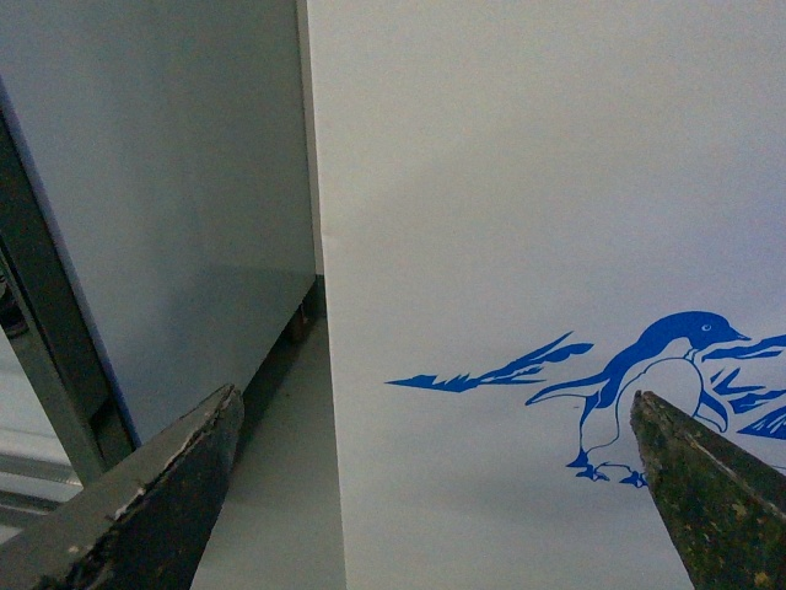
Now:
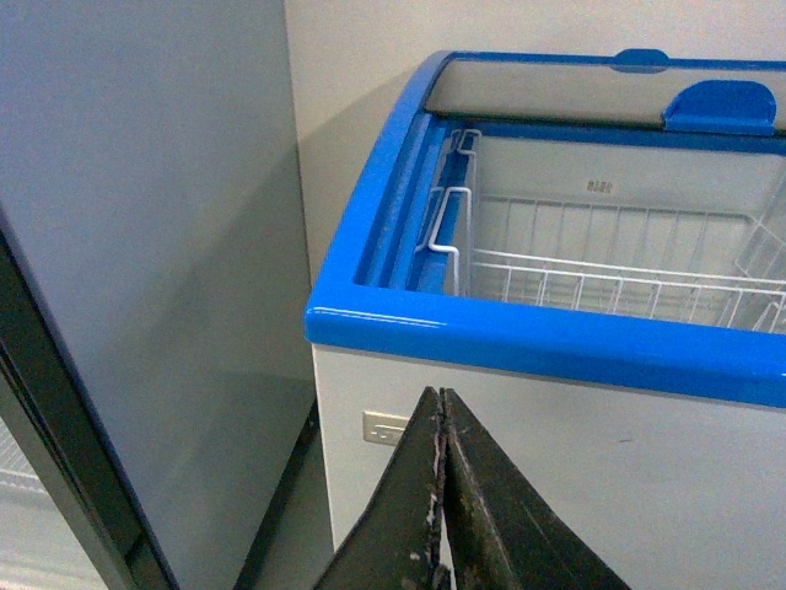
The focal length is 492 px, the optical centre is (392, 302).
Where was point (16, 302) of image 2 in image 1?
[44, 262]
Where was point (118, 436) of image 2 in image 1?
[133, 403]
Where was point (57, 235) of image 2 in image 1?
[82, 201]
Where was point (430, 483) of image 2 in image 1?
on the gripper
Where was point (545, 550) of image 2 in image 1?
on the gripper
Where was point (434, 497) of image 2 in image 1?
on the gripper
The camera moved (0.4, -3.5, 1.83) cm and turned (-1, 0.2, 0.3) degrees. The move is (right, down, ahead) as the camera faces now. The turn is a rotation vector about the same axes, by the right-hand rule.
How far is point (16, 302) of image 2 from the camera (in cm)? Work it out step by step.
Match in image 1: (44, 262)
Lens distortion: small
Corrected for the turn = (44, 262) rotated by (1, -0.2, -0.3) degrees = (41, 255)
Shift in y = 255 − 302 = -47 px
Pixels from centre = 255 − 302 = -47 px
Depth = (focal length × move down − pixels from centre × move ahead) / shift = (492 × (-3.5) − (-47) × 1.83) / (-47) = (-1722 − (-86.01)) / (-47) = -1635.99 / (-47) = 34.8 cm
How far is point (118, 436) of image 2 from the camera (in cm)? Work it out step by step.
Match in image 1: (133, 403)
Lens distortion: small
Corrected for the turn = (133, 403) rotated by (1, -0.2, -0.3) degrees = (132, 396)
Shift in y = 396 − 436 = -40 px
Pixels from centre = 396 − 302 = 94 px
Depth = (focal length × move down − pixels from centre × move ahead) / shift = (492 × (-3.5) − 94 × 1.83) / (-40) = (-1722 − 172.02) / (-40) = -1894.02 / (-40) = 47.4 cm
